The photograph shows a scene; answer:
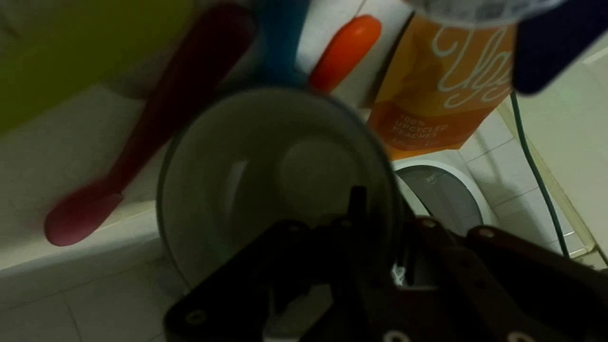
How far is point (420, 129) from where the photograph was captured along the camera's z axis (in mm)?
245

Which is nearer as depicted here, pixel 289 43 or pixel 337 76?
pixel 289 43

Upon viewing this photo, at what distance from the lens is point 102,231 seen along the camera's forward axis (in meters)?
0.23

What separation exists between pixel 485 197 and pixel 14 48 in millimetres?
780

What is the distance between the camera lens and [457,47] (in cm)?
18.7

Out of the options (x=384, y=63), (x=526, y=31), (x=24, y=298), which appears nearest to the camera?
(x=526, y=31)

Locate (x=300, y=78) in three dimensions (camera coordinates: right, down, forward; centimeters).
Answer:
(-0.3, -4.2, 15.4)

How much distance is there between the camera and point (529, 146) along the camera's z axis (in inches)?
26.79

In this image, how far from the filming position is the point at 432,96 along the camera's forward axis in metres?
0.21

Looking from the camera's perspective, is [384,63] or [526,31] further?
[384,63]

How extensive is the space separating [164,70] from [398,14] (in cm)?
10.2

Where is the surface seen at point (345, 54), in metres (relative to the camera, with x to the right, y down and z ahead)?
(0.016, -0.051, 0.150)

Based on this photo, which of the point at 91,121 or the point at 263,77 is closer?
the point at 91,121

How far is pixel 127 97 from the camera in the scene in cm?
10.7

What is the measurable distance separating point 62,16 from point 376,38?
0.12m

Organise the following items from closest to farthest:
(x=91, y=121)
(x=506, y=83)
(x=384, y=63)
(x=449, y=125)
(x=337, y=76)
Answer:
(x=91, y=121) < (x=337, y=76) < (x=384, y=63) < (x=506, y=83) < (x=449, y=125)

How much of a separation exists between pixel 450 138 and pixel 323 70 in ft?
0.49

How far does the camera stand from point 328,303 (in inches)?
4.90

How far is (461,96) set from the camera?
220 millimetres

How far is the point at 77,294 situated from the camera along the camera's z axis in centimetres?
37.4

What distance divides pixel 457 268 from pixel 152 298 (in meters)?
0.43

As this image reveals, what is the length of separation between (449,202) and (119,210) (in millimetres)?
535

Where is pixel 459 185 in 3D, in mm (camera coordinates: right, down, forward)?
(264, 22, 607)
